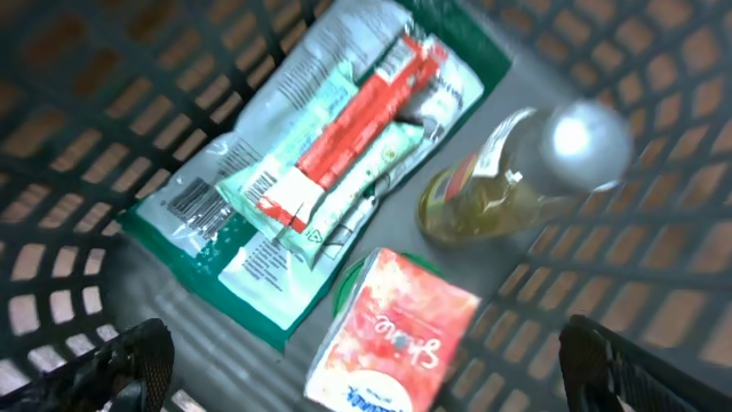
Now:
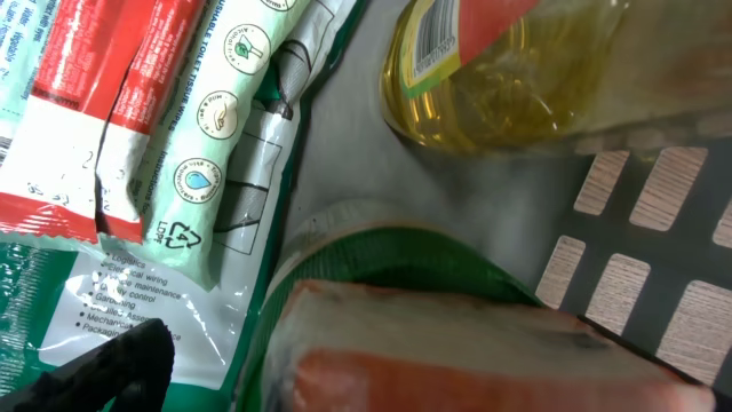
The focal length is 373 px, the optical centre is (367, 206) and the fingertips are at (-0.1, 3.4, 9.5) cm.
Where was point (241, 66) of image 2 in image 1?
[365, 178]
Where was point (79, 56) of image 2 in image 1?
[315, 159]
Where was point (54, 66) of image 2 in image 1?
[305, 159]
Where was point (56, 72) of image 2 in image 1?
[305, 161]
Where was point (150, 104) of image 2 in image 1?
[331, 182]
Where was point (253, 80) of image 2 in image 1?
[366, 185]
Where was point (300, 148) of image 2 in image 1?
[369, 220]
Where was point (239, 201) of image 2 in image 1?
[338, 233]
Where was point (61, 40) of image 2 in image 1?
[312, 152]
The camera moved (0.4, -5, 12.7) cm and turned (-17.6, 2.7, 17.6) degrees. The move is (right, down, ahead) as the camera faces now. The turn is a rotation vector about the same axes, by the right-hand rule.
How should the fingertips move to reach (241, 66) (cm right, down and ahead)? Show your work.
Same point in image 1: (365, 178)
Lens distortion: small
Without the rotation = (365, 178) rotated by (17.6, -2.7, -17.6) degrees = (319, 63)
Parallax in x = 319 - 241 = 78 px
Pixels from centre = 319 - 367 = -48 px
Depth = (focal length * move right - pixels from centre * move ahead) / parallax = (373 * 0.4 - (-48) * 12.7) / 78 = (149.2 - (-609.6)) / 78 = 758.8 / 78 = 9.7 cm
Right of the camera = (x - centre x) * depth / focal length = (241 - 367) * 9.7 / 373 = -3.3 cm
Down from the camera = (y - centre y) * depth / focal length = (66 - 206) * 9.7 / 373 = -3.6 cm
Offset = (right, down, depth) - fingertips = (-3.3, -3.6, 9.7) - (-0.1, 3.4, 9.5) = (-3.2, -7.0, 0.2) cm
Between the fingers? no
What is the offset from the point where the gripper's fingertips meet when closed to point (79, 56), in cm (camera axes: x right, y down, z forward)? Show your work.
Same point in image 1: (315, 159)
Lens distortion: small
Without the rotation = (315, 159) rotated by (17.6, -2.7, -17.6) degrees = (260, 58)
Parallax in x = 260 - 79 = 181 px
Pixels from centre = 260 - 367 = -107 px
Depth = (focal length * move right - pixels from centre * move ahead) / parallax = (373 * 0.4 - (-107) * 12.7) / 181 = (149.2 - (-1358.9)) / 181 = 1508.1 / 181 = 8.3 cm
Right of the camera = (x - centre x) * depth / focal length = (79 - 367) * 8.3 / 373 = -6.4 cm
Down from the camera = (y - centre y) * depth / focal length = (56 - 206) * 8.3 / 373 = -3.3 cm
Offset = (right, down, depth) - fingertips = (-6.4, -3.3, 8.3) - (-0.1, 3.4, 9.5) = (-6.3, -6.7, -1.2) cm
Between the fingers? no
